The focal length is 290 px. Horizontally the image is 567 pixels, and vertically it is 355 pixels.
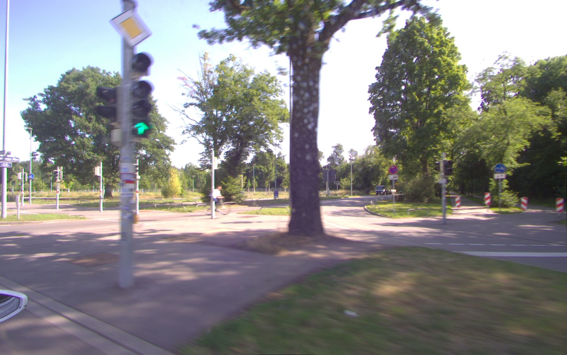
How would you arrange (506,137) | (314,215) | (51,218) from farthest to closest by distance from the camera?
(506,137) > (51,218) > (314,215)

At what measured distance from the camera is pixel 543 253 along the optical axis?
748 cm

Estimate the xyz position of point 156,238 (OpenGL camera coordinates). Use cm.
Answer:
(-369, -156, -841)

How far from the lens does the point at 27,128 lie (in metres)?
42.4

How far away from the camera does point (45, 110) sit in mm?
43262

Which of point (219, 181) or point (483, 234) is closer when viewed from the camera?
point (483, 234)

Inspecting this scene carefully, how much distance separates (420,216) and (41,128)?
158ft

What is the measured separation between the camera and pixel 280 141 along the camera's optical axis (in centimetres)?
2894

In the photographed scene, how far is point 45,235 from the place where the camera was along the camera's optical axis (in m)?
9.09

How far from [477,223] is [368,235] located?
8.27 meters

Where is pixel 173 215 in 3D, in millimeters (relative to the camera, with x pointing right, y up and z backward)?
(-6677, -1907, -17501)

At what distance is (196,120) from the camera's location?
2909cm

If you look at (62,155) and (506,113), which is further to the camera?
(62,155)

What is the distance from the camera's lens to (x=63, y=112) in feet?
135

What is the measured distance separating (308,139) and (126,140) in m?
49.8

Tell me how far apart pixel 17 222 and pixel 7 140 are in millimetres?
4416

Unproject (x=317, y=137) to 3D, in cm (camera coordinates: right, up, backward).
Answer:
(92, 119, -797)

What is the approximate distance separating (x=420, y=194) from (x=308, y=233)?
1062 inches

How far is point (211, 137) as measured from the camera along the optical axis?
28.2 meters

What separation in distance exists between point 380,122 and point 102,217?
29.9 meters

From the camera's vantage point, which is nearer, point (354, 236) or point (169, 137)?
point (354, 236)

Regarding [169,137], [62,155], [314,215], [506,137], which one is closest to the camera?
[314,215]

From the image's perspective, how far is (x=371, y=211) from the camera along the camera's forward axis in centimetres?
2195
